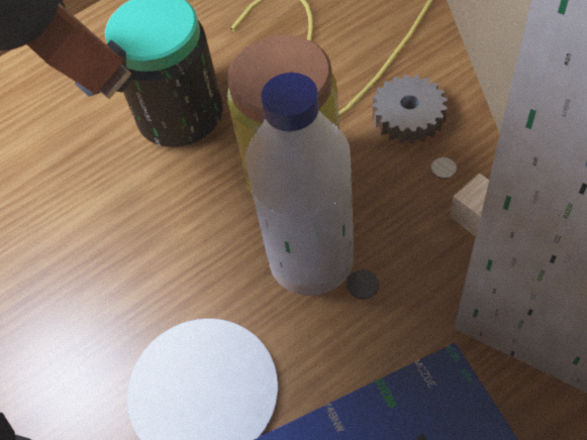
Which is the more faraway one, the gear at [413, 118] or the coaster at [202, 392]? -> The gear.
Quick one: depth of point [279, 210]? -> 0.442 m.
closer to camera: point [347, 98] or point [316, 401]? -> Point [316, 401].
